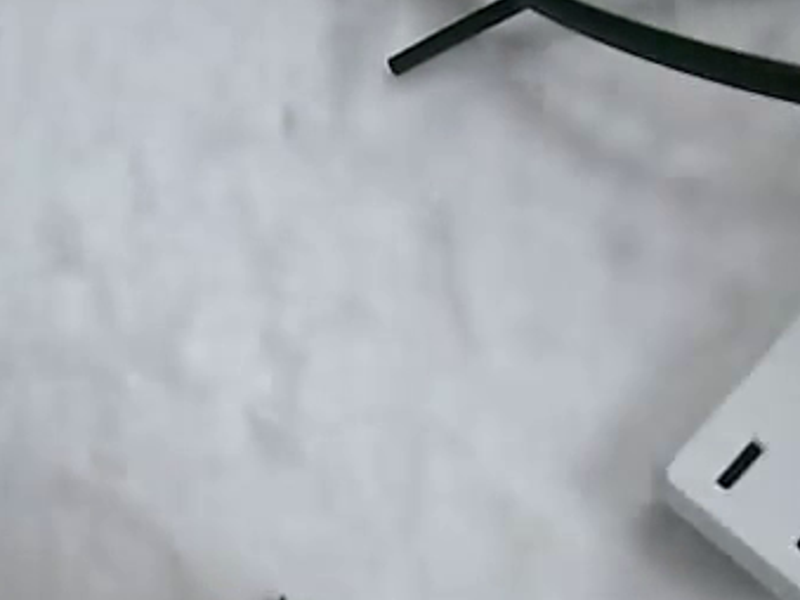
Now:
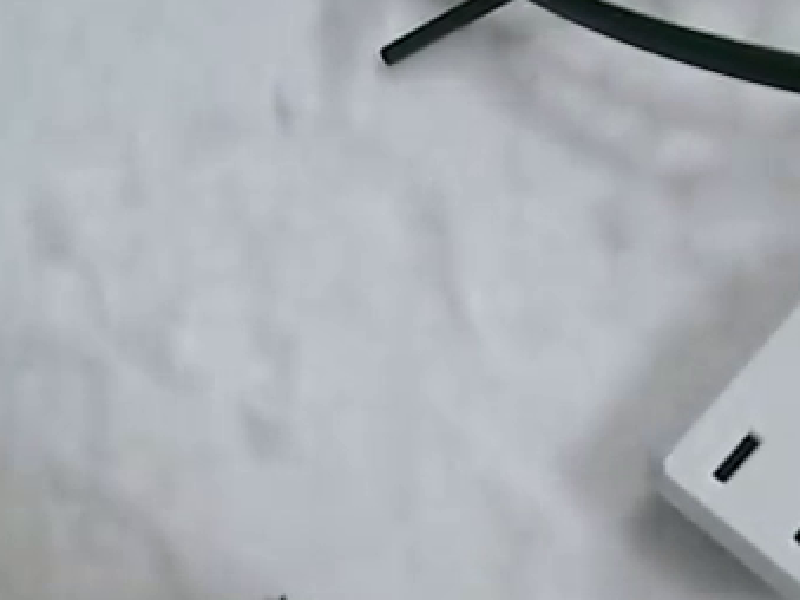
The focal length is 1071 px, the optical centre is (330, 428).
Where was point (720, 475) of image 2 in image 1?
[724, 483]
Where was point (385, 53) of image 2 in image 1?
[393, 63]
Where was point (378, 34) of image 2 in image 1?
[386, 45]
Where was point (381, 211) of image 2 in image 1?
[387, 220]
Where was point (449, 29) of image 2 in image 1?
[457, 40]
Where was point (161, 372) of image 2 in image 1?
[169, 379]
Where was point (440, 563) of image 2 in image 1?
[446, 569]
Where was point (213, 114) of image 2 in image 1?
[221, 124]
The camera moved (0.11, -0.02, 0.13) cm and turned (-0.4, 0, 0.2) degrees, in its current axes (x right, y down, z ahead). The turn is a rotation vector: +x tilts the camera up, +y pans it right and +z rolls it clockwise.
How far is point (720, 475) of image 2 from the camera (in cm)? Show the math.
Same point in image 1: (724, 483)
Lens distortion: small
With the camera's turn undone = (724, 483) rotated by (0.4, 0, -0.2) degrees = (724, 474)
Parallax in x = 724 - 720 = 4 px, too small to triangulate
Depth ~ 13.3 cm
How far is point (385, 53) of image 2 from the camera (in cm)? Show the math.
Same point in image 1: (393, 63)
Lens distortion: small
With the camera's turn undone = (393, 63) rotated by (0.4, 0, -0.2) degrees = (392, 54)
Parallax in x = 392 - 385 = 7 px, too small to triangulate
Depth ~ 16.6 cm
